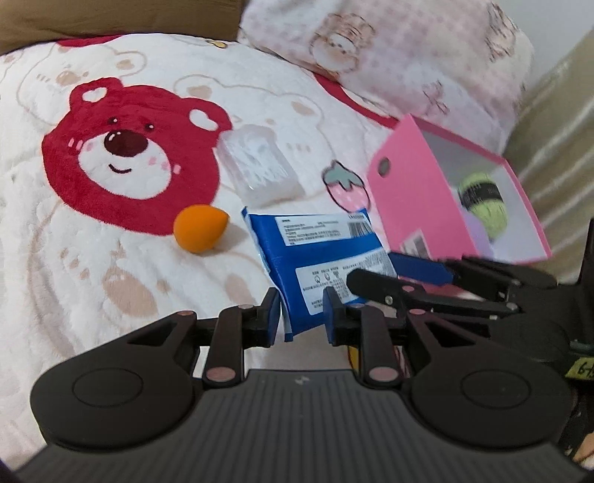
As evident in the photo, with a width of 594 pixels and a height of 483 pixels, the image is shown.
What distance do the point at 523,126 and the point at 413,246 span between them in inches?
30.80

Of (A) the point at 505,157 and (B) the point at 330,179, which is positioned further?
(A) the point at 505,157

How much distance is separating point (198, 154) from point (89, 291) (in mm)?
182

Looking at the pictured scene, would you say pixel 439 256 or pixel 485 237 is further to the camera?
pixel 485 237

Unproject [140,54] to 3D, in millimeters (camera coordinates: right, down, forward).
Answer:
(-246, -272, 313)

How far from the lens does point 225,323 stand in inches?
3.58

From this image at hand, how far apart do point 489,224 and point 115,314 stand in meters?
0.500

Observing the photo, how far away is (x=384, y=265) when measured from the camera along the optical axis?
0.652ft

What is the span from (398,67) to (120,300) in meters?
0.539

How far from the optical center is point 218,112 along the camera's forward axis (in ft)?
1.062

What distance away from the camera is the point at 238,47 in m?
0.406

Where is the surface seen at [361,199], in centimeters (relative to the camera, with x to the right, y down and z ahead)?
(7.8, -3.8, 34.5)

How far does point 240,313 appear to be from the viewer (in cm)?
10.0

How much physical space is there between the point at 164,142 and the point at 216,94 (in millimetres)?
117

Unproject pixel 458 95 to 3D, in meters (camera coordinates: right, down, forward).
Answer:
(0.316, -0.267, 0.439)

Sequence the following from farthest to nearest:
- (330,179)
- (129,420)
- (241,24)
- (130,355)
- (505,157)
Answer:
(505,157) → (241,24) → (330,179) → (130,355) → (129,420)

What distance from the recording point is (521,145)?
0.655m

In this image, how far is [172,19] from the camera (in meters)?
0.331

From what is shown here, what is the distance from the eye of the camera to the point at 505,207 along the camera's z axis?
372mm

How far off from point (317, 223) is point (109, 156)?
0.744 ft

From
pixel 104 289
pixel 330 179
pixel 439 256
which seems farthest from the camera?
pixel 330 179

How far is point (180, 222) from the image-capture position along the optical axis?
0.213 m

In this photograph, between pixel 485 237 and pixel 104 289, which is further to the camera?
pixel 485 237
